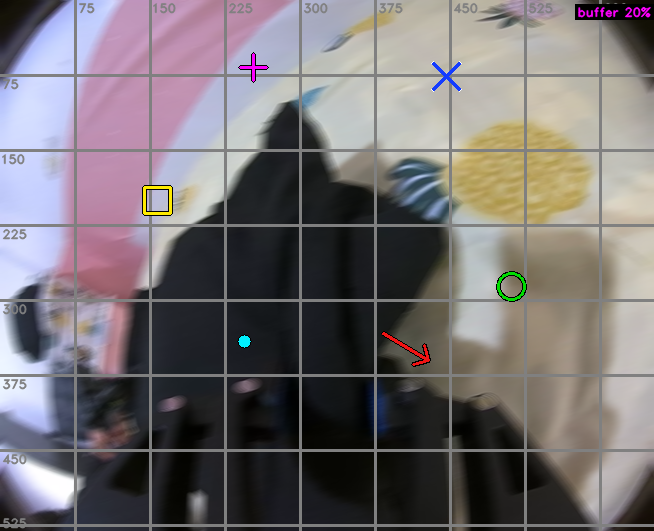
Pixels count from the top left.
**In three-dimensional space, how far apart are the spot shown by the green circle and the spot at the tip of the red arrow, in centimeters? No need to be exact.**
7 cm

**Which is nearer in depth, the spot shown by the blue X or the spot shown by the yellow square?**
the spot shown by the blue X

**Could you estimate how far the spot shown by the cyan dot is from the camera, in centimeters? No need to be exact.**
13 cm

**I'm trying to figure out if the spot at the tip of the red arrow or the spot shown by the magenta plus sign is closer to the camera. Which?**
the spot at the tip of the red arrow

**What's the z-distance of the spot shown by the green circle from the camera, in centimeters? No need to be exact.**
11 cm

